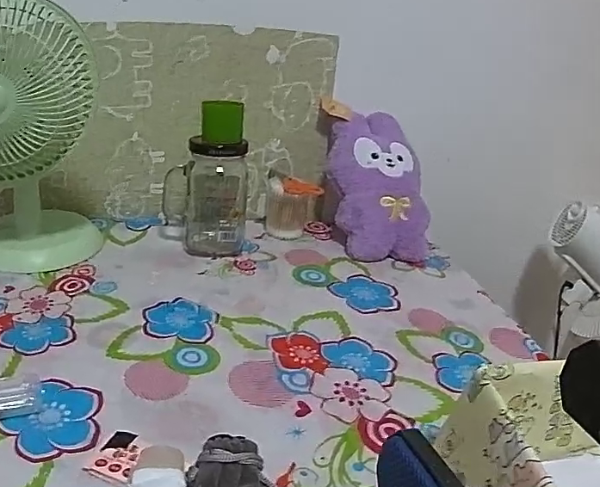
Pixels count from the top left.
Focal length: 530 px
Range to point x=137, y=159?
A) 42.4 in
B) 28.5 in
B)
Point x=509, y=156 vs point x=290, y=404: how much deeper into the scene is the first?
A) 26.7 in
B) 18.7 in
C) 38.3 in
B)
Is the distance from the camera to point x=587, y=382 greater than the distance to point x=462, y=20?
A) No
B) Yes
A)
Give me the direct distance from point x=462, y=20 to point x=290, y=404.
A) 12.1 in
B) 26.1 in
B)
From where this photo was taken, how far away is point x=175, y=10?
A) 12.0 in
B) 26.1 in
C) 122.0 in
D) 56.4 in
B)
Please report the distance between the lens and point x=479, y=424.
A) 6.9 in
B) 11.5 in
C) 19.1 in
B)
